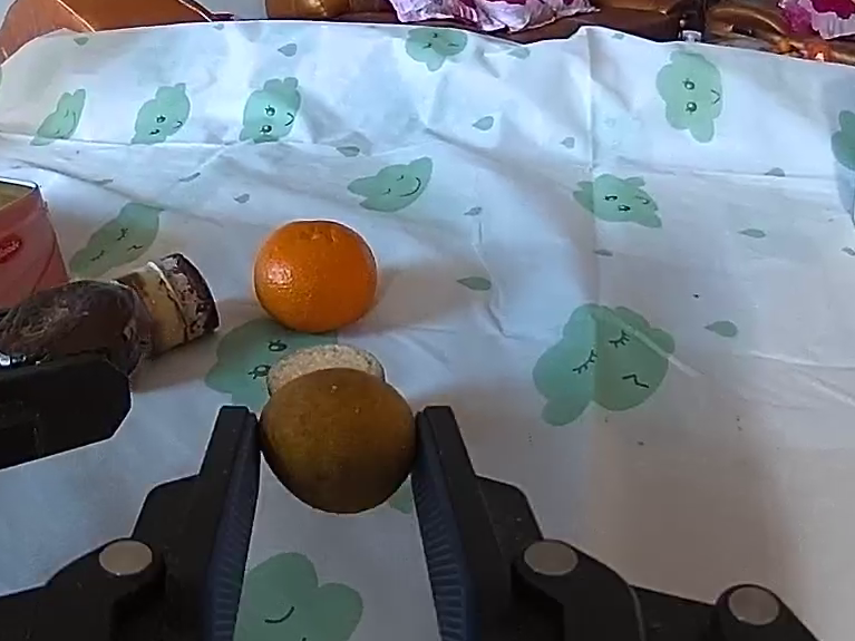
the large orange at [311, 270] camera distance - 0.25 meters
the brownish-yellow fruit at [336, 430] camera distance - 0.11 meters
